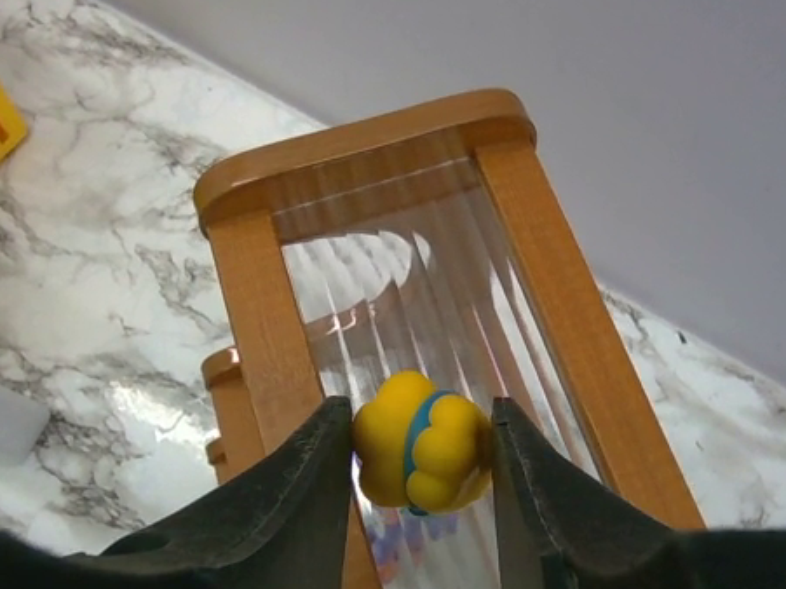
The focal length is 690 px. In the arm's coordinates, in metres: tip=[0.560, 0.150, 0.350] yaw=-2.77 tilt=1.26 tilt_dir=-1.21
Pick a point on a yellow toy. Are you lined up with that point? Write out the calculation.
Yellow toy: pixel (420, 443)
Spot straight below the gripper: (422, 412)
Offset right in the picture ≈ 0.000 m
Offset up in the picture ≈ -0.010 m
Picture right, in the arm's axes = (cos(yaw), sin(yaw)) = (cos(-2.77), sin(-2.77)) = (-0.932, -0.363)
Picture up, in the arm's axes = (-sin(yaw), cos(yaw)) = (0.363, -0.932)
Move = offset right × picture right + offset up × picture up = 0.000 × (-0.932, -0.363) + (-0.010) × (0.363, -0.932) = (-0.004, 0.009) m
New position = tip + move = (0.560, 0.150) + (-0.004, 0.009) = (0.556, 0.159) m
Distance to move = √((-0.004)² + 0.009²) = 0.010 m
Lined up (within 0.02 m)? 0.010 < 0.02, so yes
